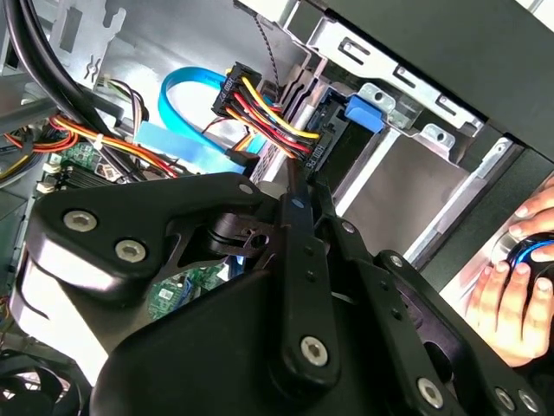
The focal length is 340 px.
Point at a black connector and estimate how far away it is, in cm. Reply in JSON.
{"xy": [239, 71], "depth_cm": 15.1}
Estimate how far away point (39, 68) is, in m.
0.168
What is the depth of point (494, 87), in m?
0.132
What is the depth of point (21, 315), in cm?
7.8
